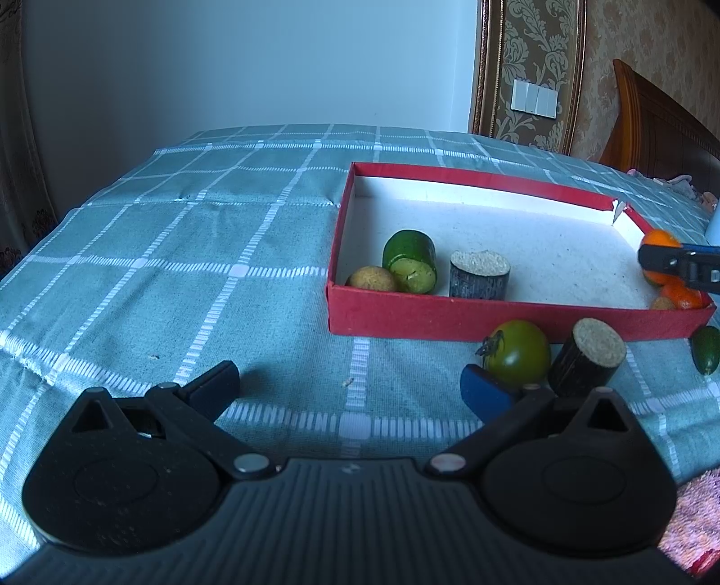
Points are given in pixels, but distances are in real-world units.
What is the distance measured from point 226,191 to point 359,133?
1.017ft

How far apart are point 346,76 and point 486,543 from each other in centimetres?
88.6

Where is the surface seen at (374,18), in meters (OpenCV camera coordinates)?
(0.060, -0.659, 0.632)

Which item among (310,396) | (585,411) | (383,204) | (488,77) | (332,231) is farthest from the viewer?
(488,77)

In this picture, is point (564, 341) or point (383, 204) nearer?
point (564, 341)

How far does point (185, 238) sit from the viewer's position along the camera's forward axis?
258mm

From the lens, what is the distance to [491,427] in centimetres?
7.4

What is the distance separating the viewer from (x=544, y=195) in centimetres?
30.0

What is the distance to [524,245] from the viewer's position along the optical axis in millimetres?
257

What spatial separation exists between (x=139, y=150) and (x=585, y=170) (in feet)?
3.45

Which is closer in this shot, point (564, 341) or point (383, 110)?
point (564, 341)

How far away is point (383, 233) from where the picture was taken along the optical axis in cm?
26.2

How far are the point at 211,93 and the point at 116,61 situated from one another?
0.988ft

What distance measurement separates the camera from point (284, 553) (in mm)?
37

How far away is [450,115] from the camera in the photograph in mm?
818

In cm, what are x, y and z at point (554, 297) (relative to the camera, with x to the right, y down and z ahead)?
(14.4, 0.9, 20.5)

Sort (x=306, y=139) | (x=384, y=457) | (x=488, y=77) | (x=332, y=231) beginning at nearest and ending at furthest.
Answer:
(x=384, y=457), (x=332, y=231), (x=306, y=139), (x=488, y=77)

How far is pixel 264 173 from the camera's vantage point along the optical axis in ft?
1.24

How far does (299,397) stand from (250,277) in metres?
0.10

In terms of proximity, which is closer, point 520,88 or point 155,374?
point 155,374

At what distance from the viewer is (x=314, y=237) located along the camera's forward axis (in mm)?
260

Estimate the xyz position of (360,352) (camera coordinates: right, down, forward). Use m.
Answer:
(0.005, 0.035, 0.171)

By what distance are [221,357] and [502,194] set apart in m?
0.29
